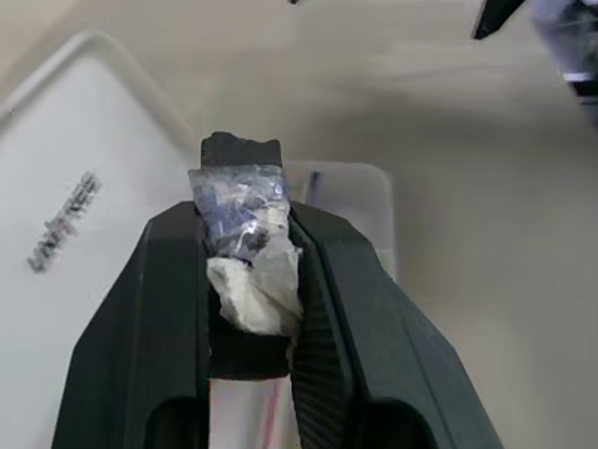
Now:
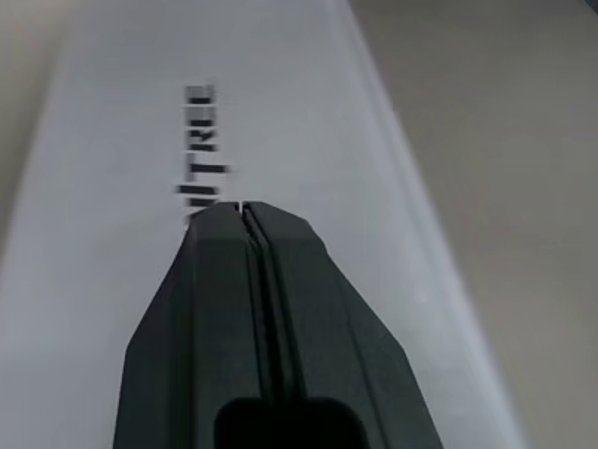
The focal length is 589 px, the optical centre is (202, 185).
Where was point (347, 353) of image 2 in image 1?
on the gripper
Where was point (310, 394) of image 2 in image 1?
on the gripper
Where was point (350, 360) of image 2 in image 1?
on the gripper
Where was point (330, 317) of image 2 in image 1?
on the gripper
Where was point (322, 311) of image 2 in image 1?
on the gripper
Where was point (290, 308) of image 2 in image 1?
on the gripper
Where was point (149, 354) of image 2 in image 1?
on the gripper
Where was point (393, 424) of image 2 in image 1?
on the gripper
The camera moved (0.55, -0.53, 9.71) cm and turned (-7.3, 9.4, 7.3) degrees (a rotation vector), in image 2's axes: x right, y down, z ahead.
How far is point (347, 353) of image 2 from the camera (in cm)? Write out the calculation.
Same point in image 1: it moves with the camera, so can't triangulate
Depth: about 6.4 cm
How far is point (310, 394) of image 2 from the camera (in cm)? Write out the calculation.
Same point in image 1: it moves with the camera, so can't triangulate
Depth: about 5.9 cm
